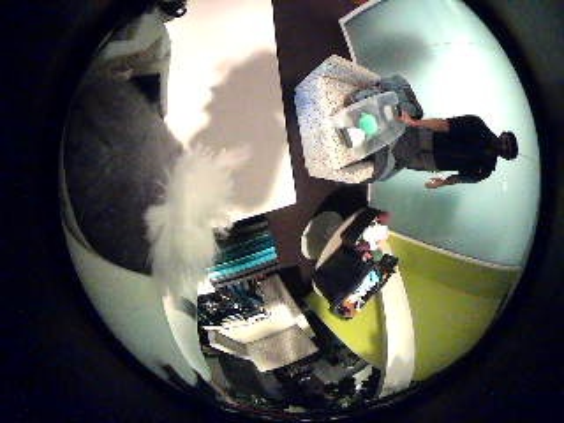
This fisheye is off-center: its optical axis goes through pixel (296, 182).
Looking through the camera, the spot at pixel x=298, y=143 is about 119.3 cm away.
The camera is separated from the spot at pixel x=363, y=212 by 98.3 cm.
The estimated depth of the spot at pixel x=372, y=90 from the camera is 80.8 cm.
